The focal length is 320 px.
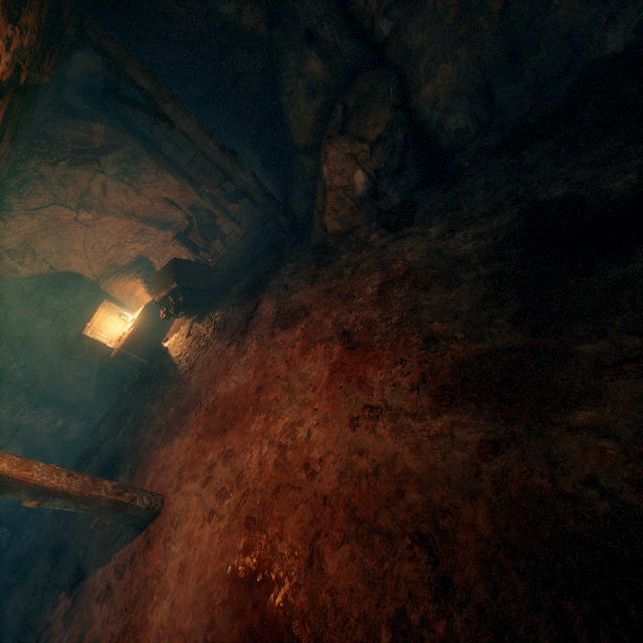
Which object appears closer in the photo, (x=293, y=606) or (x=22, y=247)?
(x=293, y=606)

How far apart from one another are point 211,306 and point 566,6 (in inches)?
293

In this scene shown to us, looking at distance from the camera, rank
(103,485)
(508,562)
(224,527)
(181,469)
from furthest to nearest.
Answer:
(181,469) → (103,485) → (224,527) → (508,562)

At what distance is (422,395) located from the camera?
2.61 metres

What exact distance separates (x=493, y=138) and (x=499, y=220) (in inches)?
61.0

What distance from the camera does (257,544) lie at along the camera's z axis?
9.49ft

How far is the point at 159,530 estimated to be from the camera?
415cm

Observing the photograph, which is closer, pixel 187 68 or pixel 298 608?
pixel 298 608

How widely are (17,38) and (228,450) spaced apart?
17.6ft

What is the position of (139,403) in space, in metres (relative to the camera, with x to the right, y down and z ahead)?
(-4.22, 1.89, 7.44)

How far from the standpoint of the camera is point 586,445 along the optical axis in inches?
67.8

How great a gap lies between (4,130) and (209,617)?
6.73 metres

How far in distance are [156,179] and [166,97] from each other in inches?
203

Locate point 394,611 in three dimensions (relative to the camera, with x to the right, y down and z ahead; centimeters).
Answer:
(44, 175, 194)

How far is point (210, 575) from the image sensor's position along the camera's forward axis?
2979mm

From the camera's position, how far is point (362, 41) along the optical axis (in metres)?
4.70

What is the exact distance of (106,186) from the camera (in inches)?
397

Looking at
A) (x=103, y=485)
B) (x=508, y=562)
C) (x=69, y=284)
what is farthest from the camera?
(x=69, y=284)

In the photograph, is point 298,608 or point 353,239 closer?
point 298,608

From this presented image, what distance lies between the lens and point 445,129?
170 inches

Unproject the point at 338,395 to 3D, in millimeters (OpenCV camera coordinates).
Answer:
(169, 755, 3285)

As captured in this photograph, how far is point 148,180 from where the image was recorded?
9.90m

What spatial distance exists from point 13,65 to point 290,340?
15.4 ft
